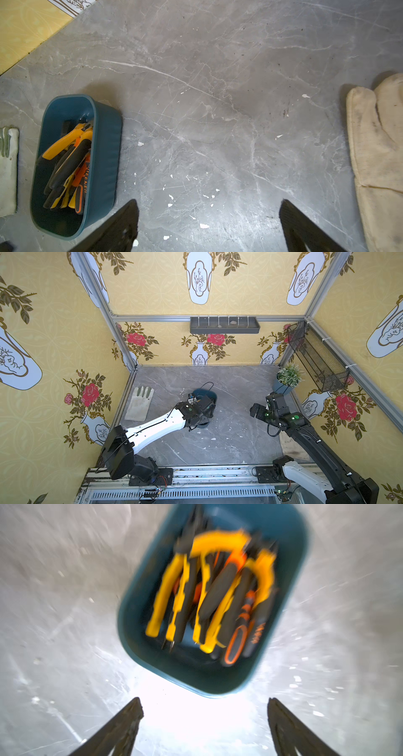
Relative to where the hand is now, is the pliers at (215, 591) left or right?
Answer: Right
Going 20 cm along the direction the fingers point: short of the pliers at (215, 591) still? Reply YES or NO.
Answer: NO
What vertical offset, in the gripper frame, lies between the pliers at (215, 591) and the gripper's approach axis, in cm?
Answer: Up: 5.0 cm
